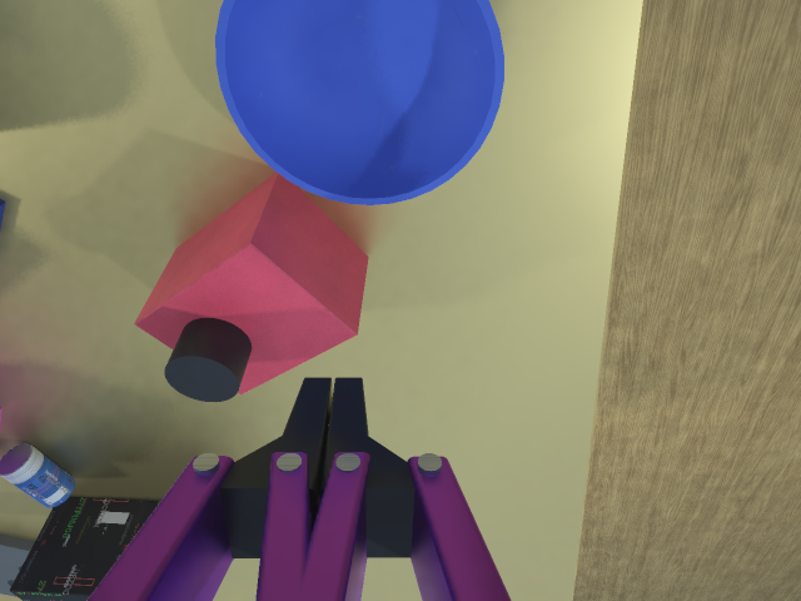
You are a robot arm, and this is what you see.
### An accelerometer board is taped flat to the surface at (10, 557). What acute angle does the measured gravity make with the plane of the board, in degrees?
90°.

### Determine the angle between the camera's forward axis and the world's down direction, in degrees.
44°.

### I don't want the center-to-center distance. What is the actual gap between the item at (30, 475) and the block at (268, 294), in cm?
23.6 cm.

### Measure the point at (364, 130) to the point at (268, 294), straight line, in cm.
7.5 cm.

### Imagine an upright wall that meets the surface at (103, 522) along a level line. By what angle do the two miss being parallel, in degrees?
0°.

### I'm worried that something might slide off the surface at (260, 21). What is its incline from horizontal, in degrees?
48°.

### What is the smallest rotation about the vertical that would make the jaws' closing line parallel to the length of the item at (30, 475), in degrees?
74°.

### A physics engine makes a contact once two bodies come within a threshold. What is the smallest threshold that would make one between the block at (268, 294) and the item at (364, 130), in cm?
1.5 cm.

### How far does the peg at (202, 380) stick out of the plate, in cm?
2.1 cm.

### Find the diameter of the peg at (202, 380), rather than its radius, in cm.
3.0 cm.

